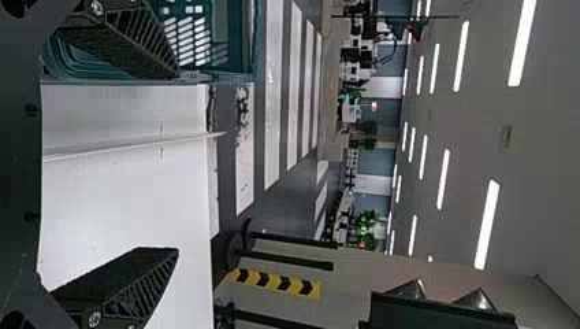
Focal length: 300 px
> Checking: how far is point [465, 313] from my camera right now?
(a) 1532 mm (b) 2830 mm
a
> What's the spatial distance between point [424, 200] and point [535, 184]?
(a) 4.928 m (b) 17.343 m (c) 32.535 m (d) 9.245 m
a
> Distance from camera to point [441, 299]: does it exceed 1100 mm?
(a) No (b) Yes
b
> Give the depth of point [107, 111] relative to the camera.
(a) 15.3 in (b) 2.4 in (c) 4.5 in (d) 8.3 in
a
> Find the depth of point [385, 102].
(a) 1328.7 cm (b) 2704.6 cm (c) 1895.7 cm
a
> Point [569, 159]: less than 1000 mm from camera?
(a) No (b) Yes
a
